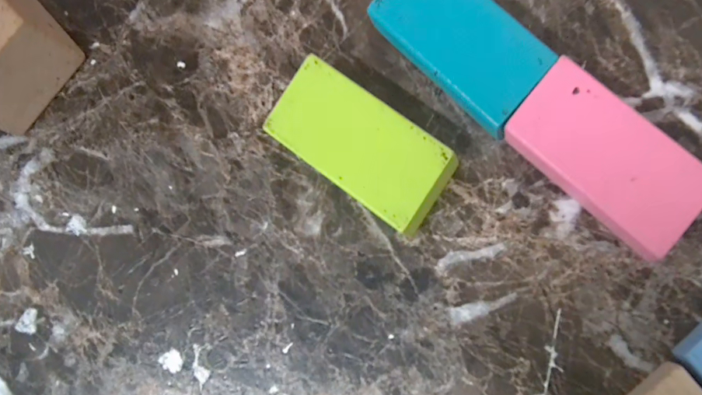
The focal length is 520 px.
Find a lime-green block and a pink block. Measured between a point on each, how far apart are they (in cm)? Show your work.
Lime-green block: pixel (341, 131), depth: about 17.4 cm
Pink block: pixel (585, 137), depth: about 16.1 cm
Offset across the image: about 7.7 cm
Depth offset = 17.4 - 16.1 = 1.3 cm
Distance = sqrt(offset across the image^2 + depth offset^2) = sqrt(7.7^2 + 1.3^2) = 7.8 cm
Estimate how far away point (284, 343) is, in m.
0.184
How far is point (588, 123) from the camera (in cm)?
16.1
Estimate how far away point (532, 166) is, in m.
0.178
